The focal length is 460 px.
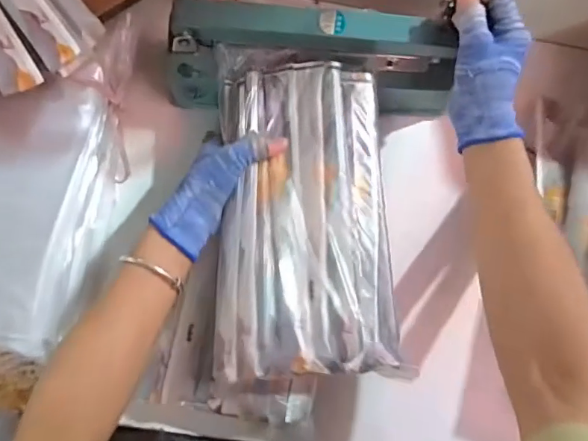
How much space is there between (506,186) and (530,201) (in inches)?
0.82

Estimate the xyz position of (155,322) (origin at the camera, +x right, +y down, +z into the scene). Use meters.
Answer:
(-0.115, 0.085, 0.384)

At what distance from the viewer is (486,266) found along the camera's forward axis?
358 millimetres

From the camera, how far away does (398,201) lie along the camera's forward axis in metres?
0.533

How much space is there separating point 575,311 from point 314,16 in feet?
1.028

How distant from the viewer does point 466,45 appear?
0.375m

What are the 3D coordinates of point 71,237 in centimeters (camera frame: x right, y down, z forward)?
(-20.0, 1.5, 41.5)

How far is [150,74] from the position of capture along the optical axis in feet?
1.722

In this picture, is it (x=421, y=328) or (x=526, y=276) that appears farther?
(x=421, y=328)

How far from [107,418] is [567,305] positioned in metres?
0.345

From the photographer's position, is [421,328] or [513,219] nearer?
[513,219]

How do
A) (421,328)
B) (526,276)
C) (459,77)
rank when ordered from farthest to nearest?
1. (421,328)
2. (459,77)
3. (526,276)

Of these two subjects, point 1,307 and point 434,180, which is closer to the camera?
point 1,307

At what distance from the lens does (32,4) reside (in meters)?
0.349

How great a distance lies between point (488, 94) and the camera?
371mm

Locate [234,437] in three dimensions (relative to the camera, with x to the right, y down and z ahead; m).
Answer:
(-0.061, 0.222, 0.471)

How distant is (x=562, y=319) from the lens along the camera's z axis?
30.5 centimetres

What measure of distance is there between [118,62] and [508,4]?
0.356 meters

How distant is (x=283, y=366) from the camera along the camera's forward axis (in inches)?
14.34

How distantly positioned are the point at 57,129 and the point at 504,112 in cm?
38.6

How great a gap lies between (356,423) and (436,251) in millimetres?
201

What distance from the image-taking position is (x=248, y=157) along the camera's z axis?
39.5 centimetres

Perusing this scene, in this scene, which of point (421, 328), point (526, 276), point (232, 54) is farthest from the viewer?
point (421, 328)
